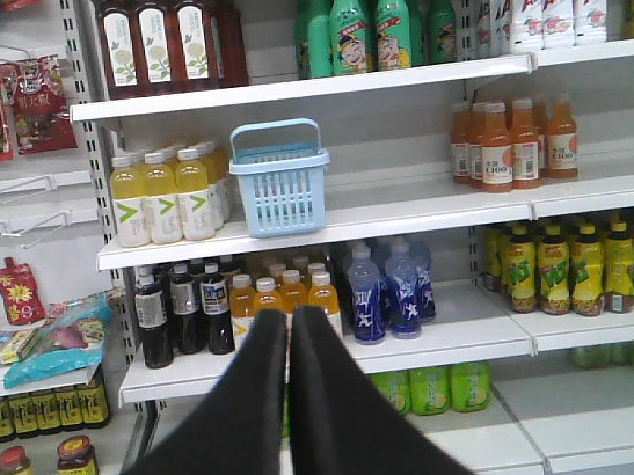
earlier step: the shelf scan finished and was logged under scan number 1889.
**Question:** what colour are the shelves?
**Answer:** white

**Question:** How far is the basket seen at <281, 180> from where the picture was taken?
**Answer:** The range from the camera to the basket seen at <281, 180> is 1.07 m.

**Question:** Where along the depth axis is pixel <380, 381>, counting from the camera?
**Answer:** In this image, the depth of pixel <380, 381> is roughly 1.41 m.

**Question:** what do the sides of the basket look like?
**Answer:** they have rows of slots cut through them.

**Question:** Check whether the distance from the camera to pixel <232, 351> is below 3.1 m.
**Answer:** Yes.

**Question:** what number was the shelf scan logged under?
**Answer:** it was logged under scan number 1889.

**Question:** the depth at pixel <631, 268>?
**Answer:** In this image, the depth of pixel <631, 268> is roughly 1.29 m.

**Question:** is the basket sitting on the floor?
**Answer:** no, it's sitting on a shelf, next to some bottles.

